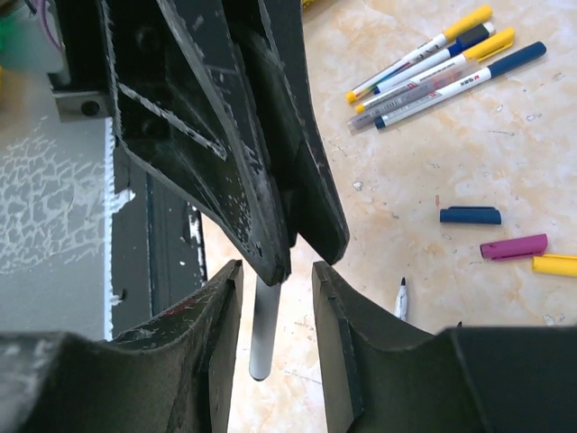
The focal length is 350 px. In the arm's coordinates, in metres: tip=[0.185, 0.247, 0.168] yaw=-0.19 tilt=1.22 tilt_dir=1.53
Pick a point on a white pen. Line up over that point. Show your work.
White pen: pixel (401, 301)
Going straight down, the gripper lands at: (279, 267)
Offset right in the picture: about 0.041 m
Offset up in the picture: about -0.002 m
Picture right, in the arm's axes = (cos(yaw), sin(yaw)) = (cos(-0.19), sin(-0.19)) = (0.982, -0.189)
Picture up, in the arm's axes = (-sin(yaw), cos(yaw)) = (0.189, 0.982)
Move = offset right * picture right + offset up * picture up = 0.041 * (0.982, -0.189) + (-0.002) * (0.189, 0.982) = (0.040, -0.010) m
Target = tip + move = (0.185, 0.247) + (0.040, -0.010) = (0.225, 0.237) m
Length of the move = sqrt(0.040^2 + (-0.010)^2) = 0.041 m
Lined up before the move (within 0.02 m)? 0.041 >= 0.02, so no
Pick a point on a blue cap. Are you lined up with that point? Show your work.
Blue cap: pixel (457, 214)
Going straight down, the gripper lands at: (279, 267)
Offset right in the picture: about 0.088 m
Offset up in the picture: about 0.061 m
Picture right, in the arm's axes = (cos(yaw), sin(yaw)) = (cos(-0.19), sin(-0.19)) = (0.982, -0.189)
Picture up, in the arm's axes = (-sin(yaw), cos(yaw)) = (0.189, 0.982)
Move = offset right * picture right + offset up * picture up = 0.088 * (0.982, -0.189) + 0.061 * (0.189, 0.982) = (0.098, 0.043) m
Target = tip + move = (0.185, 0.247) + (0.098, 0.043) = (0.283, 0.290) m
Length of the move = sqrt(0.098^2 + 0.043^2) = 0.107 m
Lined up (within 0.02 m)? 0.107 >= 0.02, so no
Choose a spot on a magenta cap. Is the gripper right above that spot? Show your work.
Magenta cap: pixel (532, 245)
Going straight down, the gripper lands at: (279, 267)
Offset right in the picture: about 0.132 m
Offset up in the picture: about 0.033 m
Picture right, in the arm's axes = (cos(yaw), sin(yaw)) = (cos(-0.19), sin(-0.19)) = (0.982, -0.189)
Picture up, in the arm's axes = (-sin(yaw), cos(yaw)) = (0.189, 0.982)
Move = offset right * picture right + offset up * picture up = 0.132 * (0.982, -0.189) + 0.033 * (0.189, 0.982) = (0.136, 0.007) m
Target = tip + move = (0.185, 0.247) + (0.136, 0.007) = (0.321, 0.254) m
Length of the move = sqrt(0.136^2 + 0.007^2) = 0.136 m
Lined up (within 0.02 m)? 0.136 >= 0.02, so no
